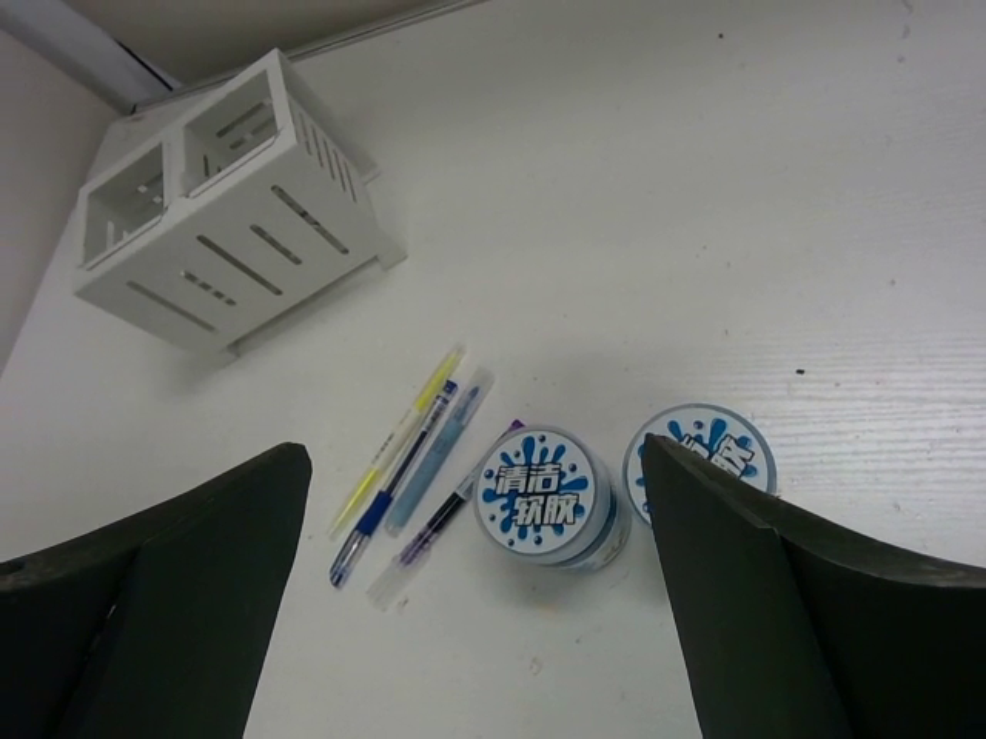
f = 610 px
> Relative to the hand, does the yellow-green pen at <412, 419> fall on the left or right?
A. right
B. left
B
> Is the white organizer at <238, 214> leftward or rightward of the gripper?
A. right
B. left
B
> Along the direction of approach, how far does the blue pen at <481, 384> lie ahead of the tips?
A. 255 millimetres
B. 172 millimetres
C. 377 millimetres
B
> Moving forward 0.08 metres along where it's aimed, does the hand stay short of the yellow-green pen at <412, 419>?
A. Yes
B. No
A
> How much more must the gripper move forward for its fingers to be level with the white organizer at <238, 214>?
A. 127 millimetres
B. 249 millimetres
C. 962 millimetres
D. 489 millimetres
B
